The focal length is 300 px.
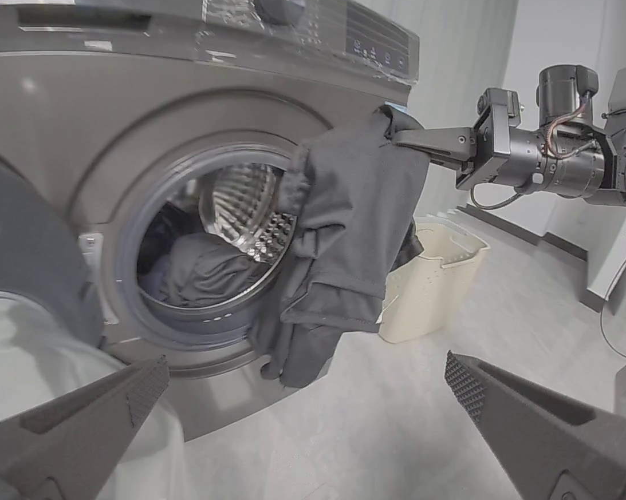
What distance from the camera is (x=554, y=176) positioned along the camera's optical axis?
0.231 meters

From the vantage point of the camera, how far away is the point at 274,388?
661 mm

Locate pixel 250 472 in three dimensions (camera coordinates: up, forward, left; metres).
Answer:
(-0.483, 0.557, 0.127)

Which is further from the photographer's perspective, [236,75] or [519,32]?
[519,32]

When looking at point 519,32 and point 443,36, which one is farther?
point 519,32

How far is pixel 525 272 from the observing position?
1688 millimetres

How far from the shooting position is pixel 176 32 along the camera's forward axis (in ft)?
0.707

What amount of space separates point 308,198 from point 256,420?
627 millimetres

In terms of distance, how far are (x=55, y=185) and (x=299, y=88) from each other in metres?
0.294

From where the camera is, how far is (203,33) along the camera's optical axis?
0.754 feet

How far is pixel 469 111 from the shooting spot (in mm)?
1748

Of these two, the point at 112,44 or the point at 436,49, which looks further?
the point at 436,49

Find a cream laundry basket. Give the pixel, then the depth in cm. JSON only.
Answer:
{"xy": [438, 276], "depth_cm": 88.7}

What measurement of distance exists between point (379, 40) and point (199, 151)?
1.005 feet

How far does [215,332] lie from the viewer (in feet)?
1.556

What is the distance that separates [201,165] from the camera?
31.0 centimetres

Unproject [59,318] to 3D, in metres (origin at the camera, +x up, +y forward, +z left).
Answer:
(-0.063, 0.194, 0.204)

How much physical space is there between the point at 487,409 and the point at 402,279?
2.736 ft
